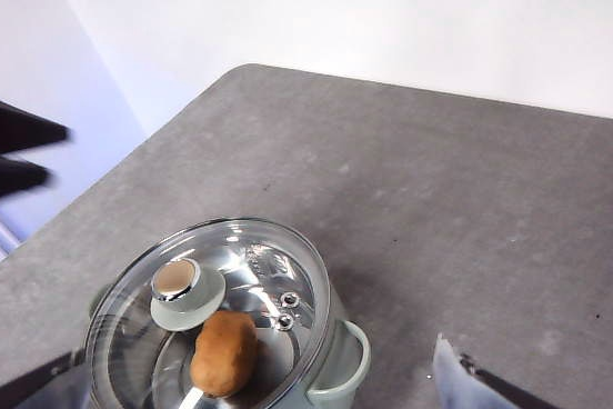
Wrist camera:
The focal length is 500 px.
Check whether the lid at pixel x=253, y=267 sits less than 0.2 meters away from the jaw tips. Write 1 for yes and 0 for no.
0
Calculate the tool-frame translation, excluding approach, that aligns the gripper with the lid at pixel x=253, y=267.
Move 13 millimeters to the left and 121 millimeters down.
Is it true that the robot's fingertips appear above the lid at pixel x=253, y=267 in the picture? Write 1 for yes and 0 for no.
0.
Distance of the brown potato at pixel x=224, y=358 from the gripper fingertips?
337 millimeters from the fingertips.
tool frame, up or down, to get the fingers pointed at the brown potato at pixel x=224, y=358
It's down.
